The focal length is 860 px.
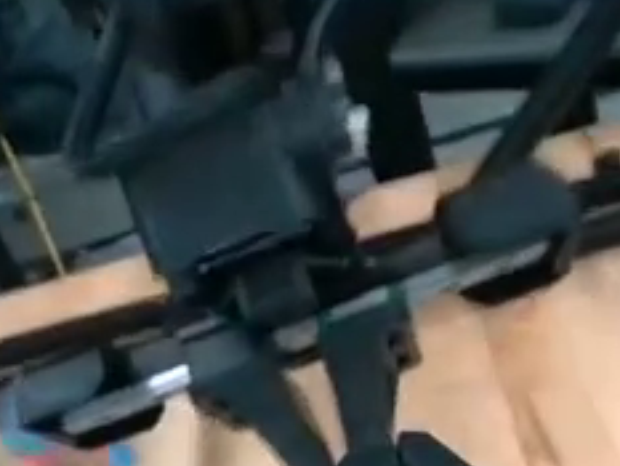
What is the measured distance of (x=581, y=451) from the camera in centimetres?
46.6

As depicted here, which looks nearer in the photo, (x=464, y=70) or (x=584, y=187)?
(x=584, y=187)

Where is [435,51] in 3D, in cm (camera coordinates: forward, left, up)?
(83.8, -11.8, 17.0)

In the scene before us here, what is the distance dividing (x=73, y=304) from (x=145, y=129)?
0.514 metres

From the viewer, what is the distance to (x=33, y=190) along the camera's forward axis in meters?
3.151

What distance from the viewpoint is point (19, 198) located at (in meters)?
3.078

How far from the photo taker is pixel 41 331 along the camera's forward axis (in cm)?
71.0

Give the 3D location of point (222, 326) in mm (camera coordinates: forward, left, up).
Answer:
(278, 29, -31)

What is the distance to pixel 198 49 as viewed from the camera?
254 millimetres

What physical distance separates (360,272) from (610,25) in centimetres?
32.8

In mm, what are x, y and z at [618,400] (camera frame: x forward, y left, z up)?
(489, -178, -97)

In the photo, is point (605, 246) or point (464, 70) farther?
point (464, 70)

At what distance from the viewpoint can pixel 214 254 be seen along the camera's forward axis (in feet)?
0.859

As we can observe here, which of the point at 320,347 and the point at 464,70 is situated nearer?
the point at 320,347

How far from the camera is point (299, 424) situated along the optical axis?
0.279 metres

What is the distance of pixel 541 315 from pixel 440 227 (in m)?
0.314

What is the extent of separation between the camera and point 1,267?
7.760 feet

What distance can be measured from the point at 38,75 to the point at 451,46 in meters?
2.966

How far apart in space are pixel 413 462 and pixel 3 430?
424 millimetres

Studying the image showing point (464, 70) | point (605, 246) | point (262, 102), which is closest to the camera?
point (262, 102)

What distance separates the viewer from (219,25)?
251 mm

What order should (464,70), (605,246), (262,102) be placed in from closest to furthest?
(262,102), (605,246), (464,70)

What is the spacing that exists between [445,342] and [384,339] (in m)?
0.306
